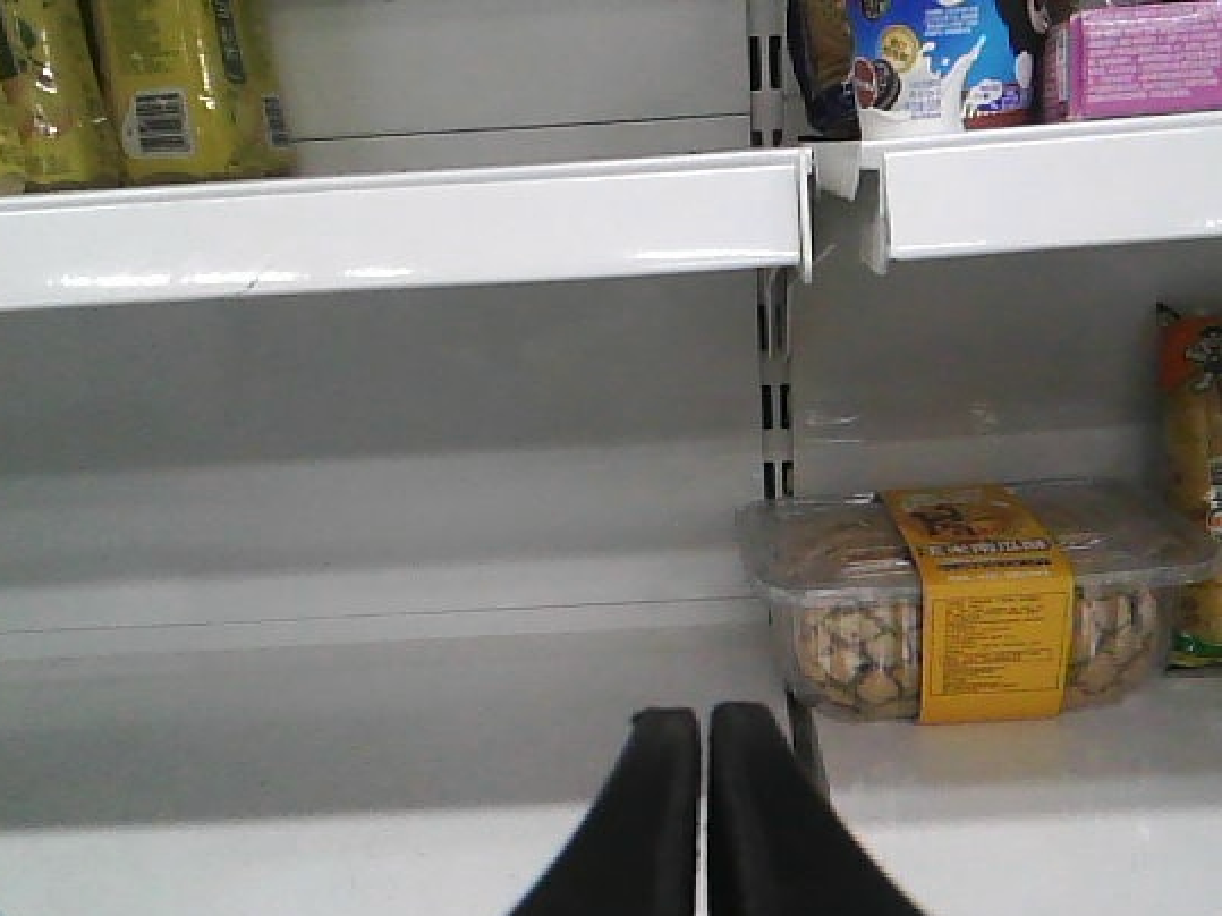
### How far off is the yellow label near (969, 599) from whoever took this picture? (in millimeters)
The depth is 551 mm.

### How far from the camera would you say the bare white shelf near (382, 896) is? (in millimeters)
The camera is 492 mm from the bare white shelf near (382, 896).

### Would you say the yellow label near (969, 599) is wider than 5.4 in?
no

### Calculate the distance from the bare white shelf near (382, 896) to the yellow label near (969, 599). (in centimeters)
About 30.5 cm.

